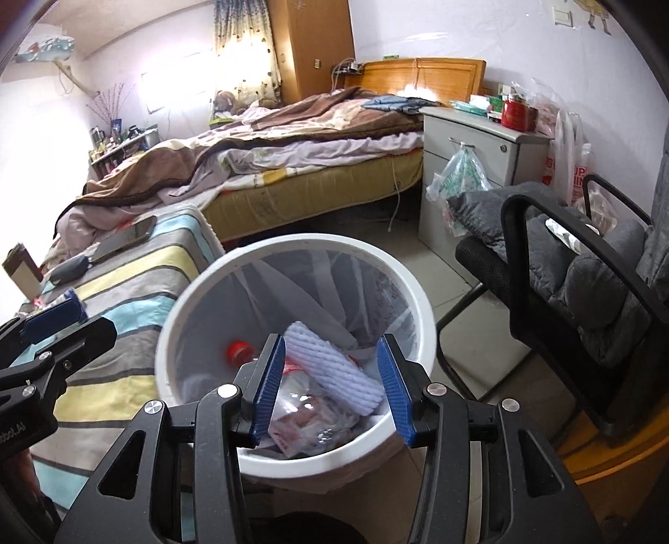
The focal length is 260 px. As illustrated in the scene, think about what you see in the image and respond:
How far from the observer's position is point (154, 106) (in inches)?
71.61

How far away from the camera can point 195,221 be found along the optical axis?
398 millimetres

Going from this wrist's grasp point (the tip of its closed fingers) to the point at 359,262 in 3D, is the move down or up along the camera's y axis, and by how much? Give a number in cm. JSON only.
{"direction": "up", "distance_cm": 5.3}

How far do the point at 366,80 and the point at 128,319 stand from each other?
203.1 centimetres

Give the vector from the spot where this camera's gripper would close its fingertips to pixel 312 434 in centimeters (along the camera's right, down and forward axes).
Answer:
(-1.3, 8.2, 4.0)

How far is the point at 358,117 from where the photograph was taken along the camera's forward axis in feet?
3.074

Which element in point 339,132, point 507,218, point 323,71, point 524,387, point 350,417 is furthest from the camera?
point 323,71

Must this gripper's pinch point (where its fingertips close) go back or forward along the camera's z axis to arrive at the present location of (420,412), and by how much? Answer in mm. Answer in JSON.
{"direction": "back", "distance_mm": 58}

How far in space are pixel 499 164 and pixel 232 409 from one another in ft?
2.512

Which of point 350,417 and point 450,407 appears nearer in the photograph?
point 450,407

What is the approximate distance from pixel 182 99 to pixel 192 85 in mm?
194

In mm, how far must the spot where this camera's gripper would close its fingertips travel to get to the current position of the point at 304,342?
108

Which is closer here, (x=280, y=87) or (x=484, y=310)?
(x=484, y=310)

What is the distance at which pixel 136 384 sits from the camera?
0.542ft

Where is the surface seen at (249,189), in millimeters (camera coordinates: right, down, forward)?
(-249, -280, 761)

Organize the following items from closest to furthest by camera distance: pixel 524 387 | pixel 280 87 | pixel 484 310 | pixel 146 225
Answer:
pixel 146 225 < pixel 524 387 < pixel 484 310 < pixel 280 87

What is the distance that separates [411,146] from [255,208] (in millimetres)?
598

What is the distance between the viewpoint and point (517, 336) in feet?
1.023

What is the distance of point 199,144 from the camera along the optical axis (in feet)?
2.853

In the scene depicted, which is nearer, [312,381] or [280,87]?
[312,381]

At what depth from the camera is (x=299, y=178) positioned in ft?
2.590

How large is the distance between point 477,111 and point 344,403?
3.121ft

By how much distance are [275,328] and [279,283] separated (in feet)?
0.195

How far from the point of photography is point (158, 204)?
29.89 inches

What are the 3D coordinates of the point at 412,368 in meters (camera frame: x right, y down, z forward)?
(0.032, 0.034, 0.090)

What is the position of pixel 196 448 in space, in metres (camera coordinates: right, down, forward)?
(-0.034, 0.044, 0.050)

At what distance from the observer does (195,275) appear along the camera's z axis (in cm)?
33.5
